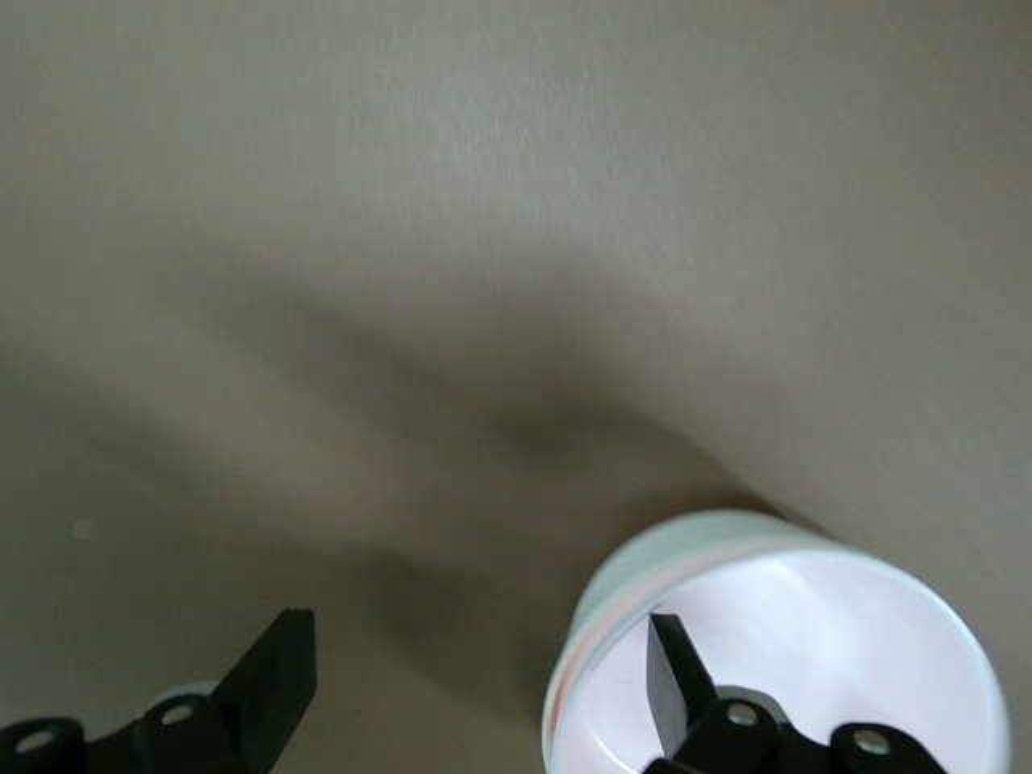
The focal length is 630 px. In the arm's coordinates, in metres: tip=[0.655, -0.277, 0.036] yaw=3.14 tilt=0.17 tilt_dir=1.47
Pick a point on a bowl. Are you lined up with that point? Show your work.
Bowl: at (840, 644)
Going straight down, the gripper lands at: (492, 545)
Offset right in the image ~ 0.113 m
Offset up in the image ~ -0.029 m
Image right, in the arm's axes = (cos(yaw), sin(yaw)) = (cos(3.14), sin(3.14)) = (-1.000, 0.002)
Image up, in the arm's axes = (-sin(yaw), cos(yaw)) = (-0.002, -1.000)
Move = offset right * image right + offset up * image up = 0.113 * (-1.000, 0.002) + (-0.029) * (-0.002, -1.000) = (-0.113, 0.029) m
New position = tip + move = (0.655, -0.277) + (-0.113, 0.029) = (0.542, -0.248) m
Length of the move = sqrt((-0.113)**2 + 0.029**2) = 0.117 m
Lined up (within 0.02 m)? 0.117 >= 0.02, so no
